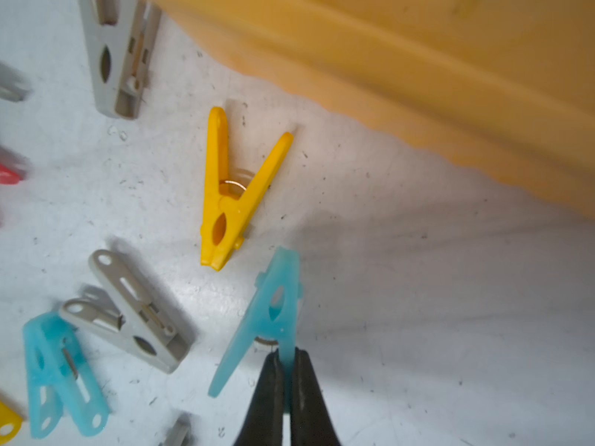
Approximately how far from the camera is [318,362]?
0.111 metres

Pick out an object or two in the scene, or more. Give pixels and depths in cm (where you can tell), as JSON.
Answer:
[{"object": "yellow clothespin", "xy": [225, 201], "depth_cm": 9.2}, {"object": "teal clothespin", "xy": [268, 309]}]

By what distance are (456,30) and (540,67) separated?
3.2 cm

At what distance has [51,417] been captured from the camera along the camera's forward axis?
0.117 metres

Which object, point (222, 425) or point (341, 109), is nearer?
point (341, 109)

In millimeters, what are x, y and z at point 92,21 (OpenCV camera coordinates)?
(-75, -68, 88)

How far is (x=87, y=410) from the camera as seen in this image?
11.2cm

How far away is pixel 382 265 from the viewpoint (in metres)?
0.104

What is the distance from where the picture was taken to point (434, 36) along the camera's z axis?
9.1cm

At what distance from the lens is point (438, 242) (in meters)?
0.102

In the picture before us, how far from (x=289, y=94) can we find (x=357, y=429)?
138 mm

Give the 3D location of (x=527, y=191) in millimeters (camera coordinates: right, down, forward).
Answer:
(88, -11, 98)

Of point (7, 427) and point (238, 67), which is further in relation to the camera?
point (7, 427)

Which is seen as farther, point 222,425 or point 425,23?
point 222,425

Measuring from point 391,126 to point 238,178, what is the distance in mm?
62

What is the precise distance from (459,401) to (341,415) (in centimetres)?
5.1

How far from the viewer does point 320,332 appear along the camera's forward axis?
109mm

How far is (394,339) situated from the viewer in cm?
10.8
